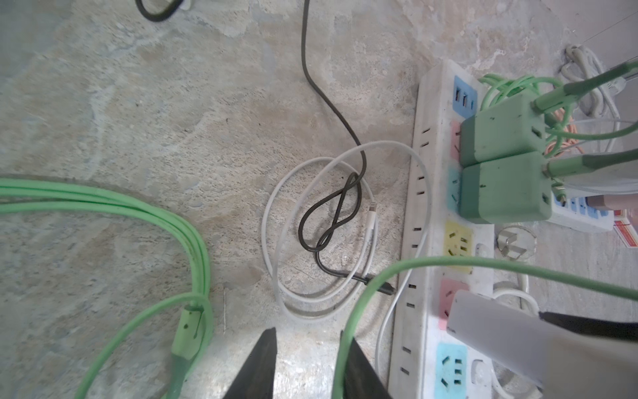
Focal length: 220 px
[request] Could you work out the distance between the point at 420,214 and the point at 308,359 (m)? Digits only.
[reply] 0.133
[request] How far from the camera would you say the point at 308,359 is (m)? Digits only.
[reply] 0.148
[request] Ranking the point at 476,102 and the point at 154,119 by distance from the camera, which comes out farther?
[reply] point at 476,102
